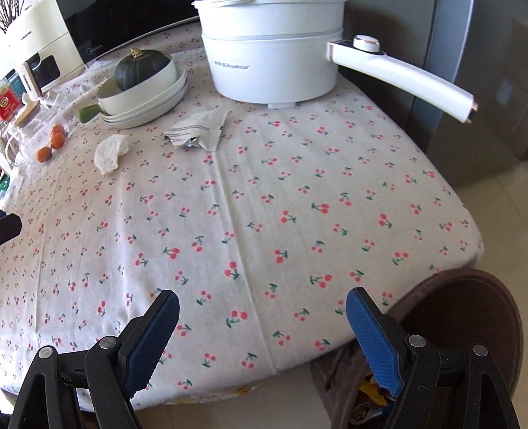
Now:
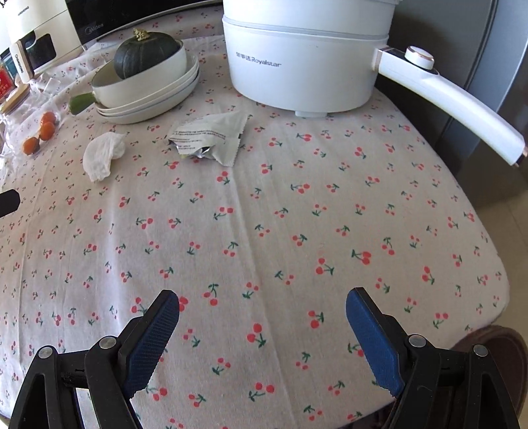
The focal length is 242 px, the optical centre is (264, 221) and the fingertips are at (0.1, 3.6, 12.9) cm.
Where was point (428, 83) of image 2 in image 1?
[374, 63]
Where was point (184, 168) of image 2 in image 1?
[177, 156]
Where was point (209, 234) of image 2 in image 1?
[197, 201]
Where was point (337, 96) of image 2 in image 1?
[301, 87]
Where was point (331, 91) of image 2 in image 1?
[294, 83]
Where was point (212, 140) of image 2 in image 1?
[198, 132]
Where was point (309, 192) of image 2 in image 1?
[276, 164]
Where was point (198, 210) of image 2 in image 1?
[188, 185]
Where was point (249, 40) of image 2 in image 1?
[223, 49]
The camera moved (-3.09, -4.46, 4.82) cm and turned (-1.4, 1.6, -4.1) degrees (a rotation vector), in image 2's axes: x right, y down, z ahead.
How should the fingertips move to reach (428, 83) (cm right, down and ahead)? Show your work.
Same point in image 1: (374, 63)
Lens distortion: too large to triangulate
Estimated depth ≈ 18.3 cm
Right of the camera ≈ 17.5 cm
Down from the camera ≈ -14.8 cm
From the fingertips = (right, down, depth) - fingertips = (17.5, -14.8, 18.3) - (0.1, 3.6, 12.9) = (17.4, -18.4, 5.4) cm
Between the fingers? no
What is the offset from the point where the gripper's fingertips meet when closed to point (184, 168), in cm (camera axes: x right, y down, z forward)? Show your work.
Same point in image 1: (177, 156)
Lens distortion: too large to triangulate
Estimated depth ≈ 24.1 cm
Right of the camera ≈ -8.4 cm
Down from the camera ≈ -5.6 cm
From the fingertips = (right, down, depth) - fingertips = (-8.4, -5.6, 24.1) - (0.1, 3.6, 12.9) = (-8.5, -9.2, 11.2) cm
Between the fingers? no
